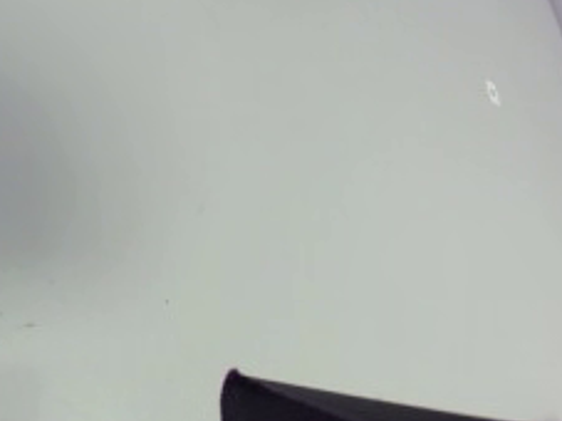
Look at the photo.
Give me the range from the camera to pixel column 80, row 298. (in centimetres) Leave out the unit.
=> 18.0
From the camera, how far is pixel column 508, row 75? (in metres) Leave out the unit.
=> 0.447
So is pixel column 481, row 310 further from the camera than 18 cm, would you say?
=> Yes
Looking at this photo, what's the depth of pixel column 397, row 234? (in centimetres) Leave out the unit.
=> 29.2
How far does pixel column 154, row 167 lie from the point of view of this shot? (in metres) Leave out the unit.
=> 0.211
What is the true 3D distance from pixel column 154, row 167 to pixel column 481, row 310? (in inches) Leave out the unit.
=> 8.9
